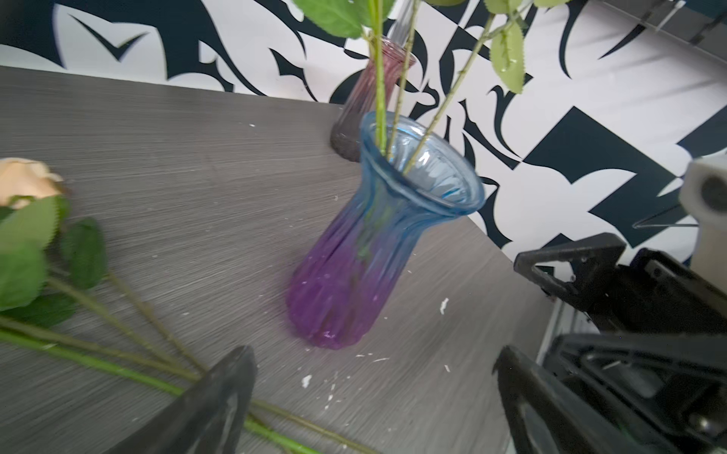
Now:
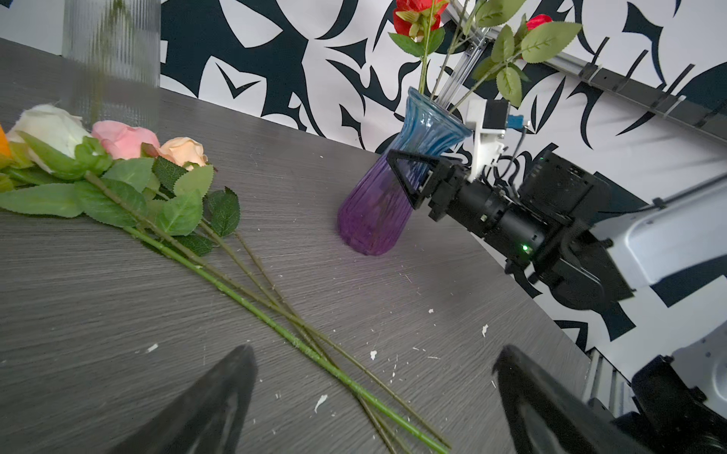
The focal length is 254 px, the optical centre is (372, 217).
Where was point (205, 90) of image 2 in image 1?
[71, 58]
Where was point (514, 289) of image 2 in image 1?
[482, 243]
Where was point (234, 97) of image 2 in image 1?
[119, 60]
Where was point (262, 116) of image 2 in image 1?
[167, 80]
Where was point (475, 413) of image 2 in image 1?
[422, 411]
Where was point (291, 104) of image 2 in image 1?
[203, 58]
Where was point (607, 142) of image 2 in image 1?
[588, 68]
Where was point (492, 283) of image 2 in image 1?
[458, 244]
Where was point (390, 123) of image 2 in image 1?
[342, 62]
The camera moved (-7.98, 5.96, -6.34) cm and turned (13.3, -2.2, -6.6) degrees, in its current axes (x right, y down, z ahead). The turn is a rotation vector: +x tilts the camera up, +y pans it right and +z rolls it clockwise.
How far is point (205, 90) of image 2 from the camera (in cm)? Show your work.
Match in image 1: (71, 58)
Lens distortion: small, but non-square pixels can throw off triangulation
Depth ≈ 51.4 cm
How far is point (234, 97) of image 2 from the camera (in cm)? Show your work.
Match in image 1: (119, 60)
Lens distortion: small, but non-square pixels can throw off triangulation
Depth ≈ 54.8 cm
